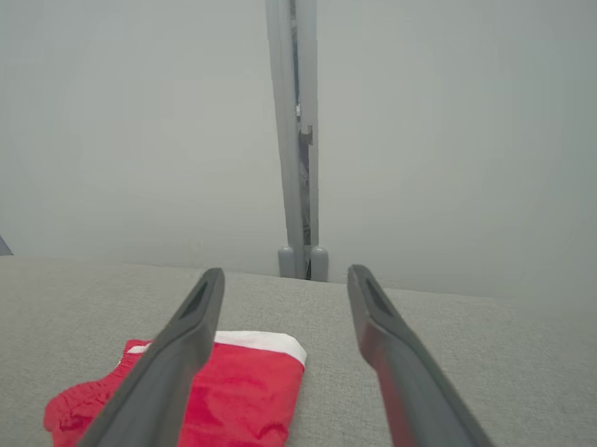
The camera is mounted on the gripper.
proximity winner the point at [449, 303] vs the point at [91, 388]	the point at [91, 388]
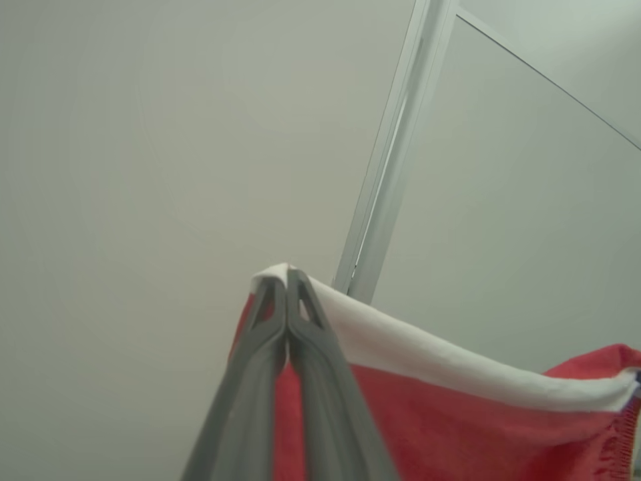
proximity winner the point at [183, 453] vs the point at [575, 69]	the point at [183, 453]
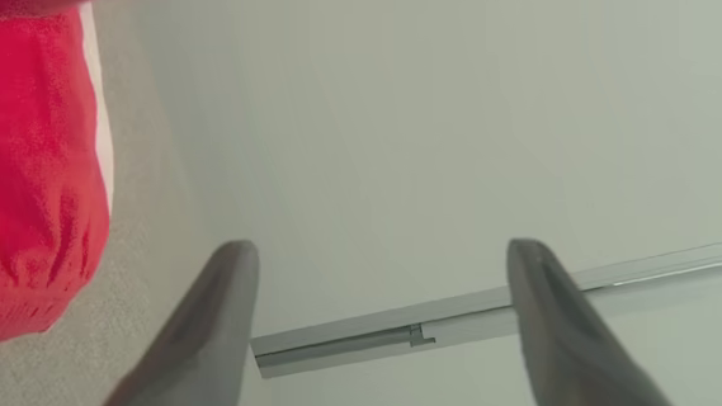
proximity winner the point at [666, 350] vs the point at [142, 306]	the point at [142, 306]
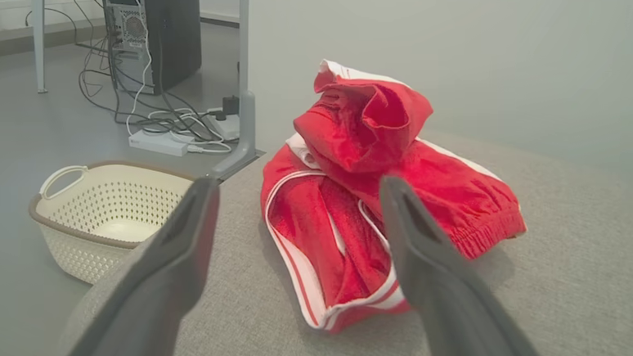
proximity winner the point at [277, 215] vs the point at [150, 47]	the point at [277, 215]
